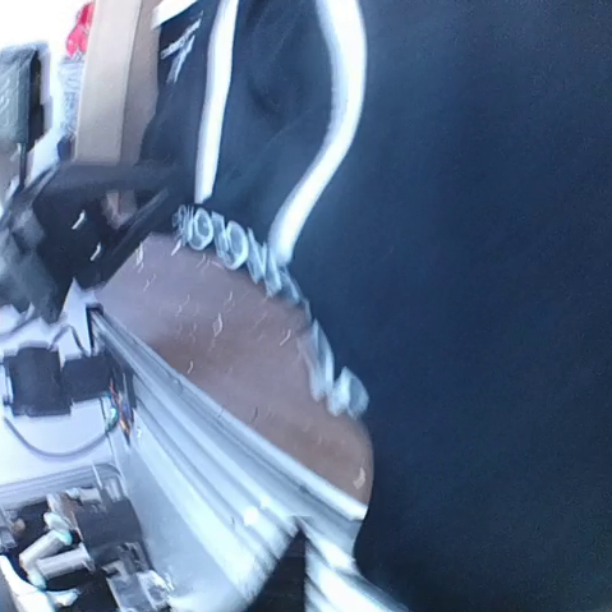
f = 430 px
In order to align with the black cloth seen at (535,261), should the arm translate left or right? right
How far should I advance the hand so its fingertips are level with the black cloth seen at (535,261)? 2.8 centimeters
